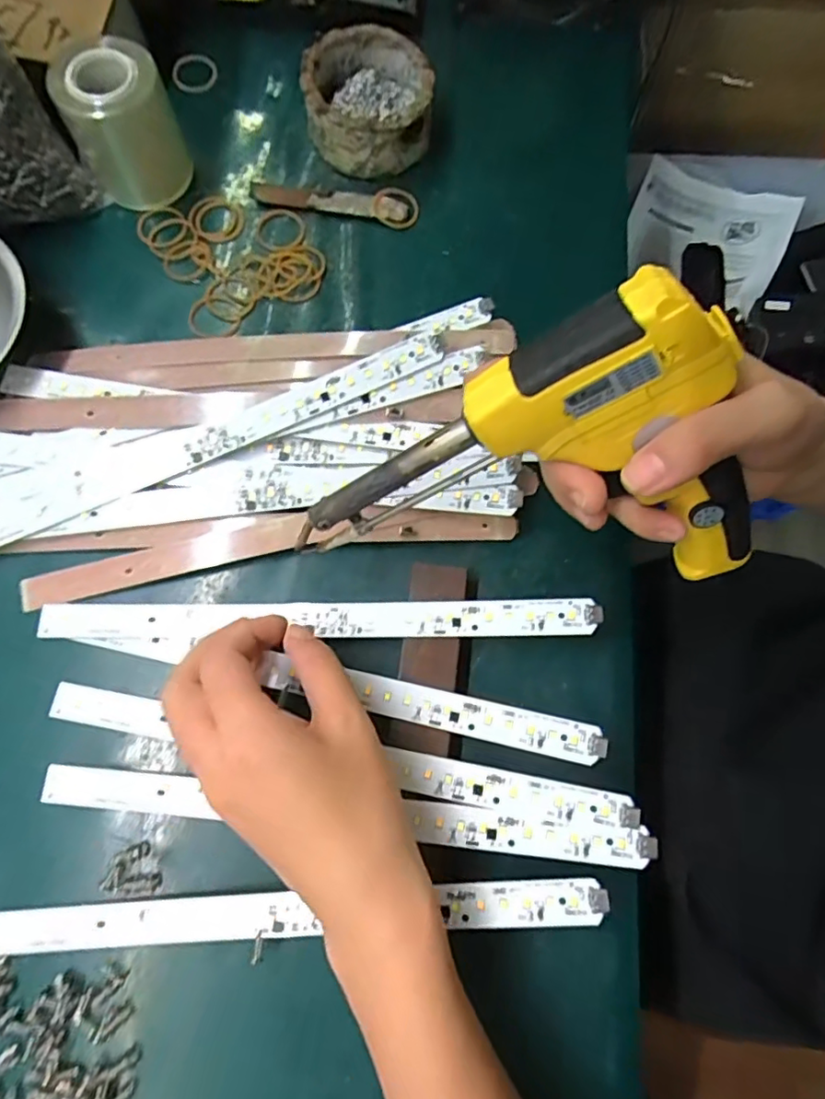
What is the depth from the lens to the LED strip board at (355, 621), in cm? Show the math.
Edges: (38, 624), (603, 617)
Real size across the line of sight ≈ 28.8 cm
Size in the image = √((603 - 38)² + (624 - 617)²) = 565 px
Focal length ≈ 580 px
Distance from the camera = focal length × real size / size in the image = 580 × 28.8 / 565 = 29.6 cm
